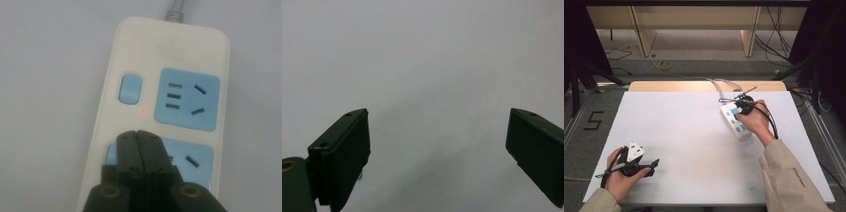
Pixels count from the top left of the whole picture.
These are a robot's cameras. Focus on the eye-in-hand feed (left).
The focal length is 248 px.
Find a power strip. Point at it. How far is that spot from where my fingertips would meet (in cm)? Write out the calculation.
Where the fingertips would meet: pixel (134, 148), depth ≈ 11.2 cm
Power strip: pixel (169, 61), depth ≈ 15.0 cm
Ahead = object depth − fingertip depth = 15.0 − 11.2 = 3.8 cm
Right of the fingertips ≈ 2.5 cm
Down from the fingertips ≈ -5.1 cm
Total distance = √(ahead² + right² + down²) = √(3.8² + 2.5² + (-5.1)²) = 6.8 cm
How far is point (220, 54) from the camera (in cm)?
15.1
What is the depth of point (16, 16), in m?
0.193
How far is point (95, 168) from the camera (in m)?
0.135
